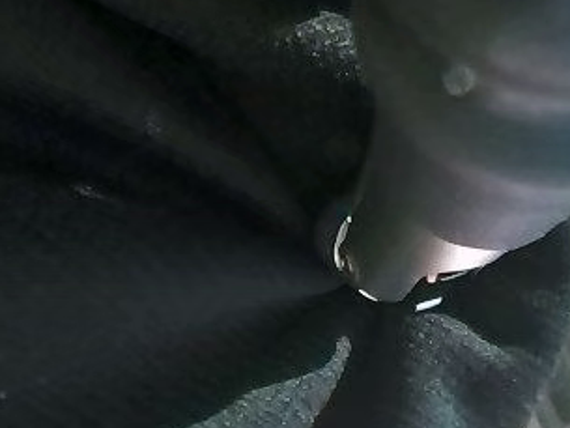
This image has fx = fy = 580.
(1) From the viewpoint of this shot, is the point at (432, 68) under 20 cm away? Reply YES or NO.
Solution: YES
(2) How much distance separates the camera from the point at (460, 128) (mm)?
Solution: 69 mm
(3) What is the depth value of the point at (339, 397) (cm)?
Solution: 9.0 cm
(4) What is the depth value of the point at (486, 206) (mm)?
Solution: 77 mm
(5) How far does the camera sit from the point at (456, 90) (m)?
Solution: 0.067 m
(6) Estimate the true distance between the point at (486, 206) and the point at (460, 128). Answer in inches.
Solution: 0.5 in
